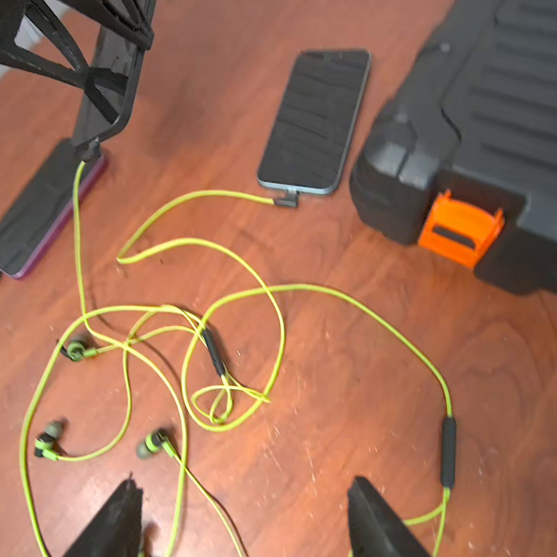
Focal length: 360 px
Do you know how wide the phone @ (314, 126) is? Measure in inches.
My estimate is 2.7 inches.

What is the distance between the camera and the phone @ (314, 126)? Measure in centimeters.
The phone @ (314, 126) sits about 30.5 centimeters away.

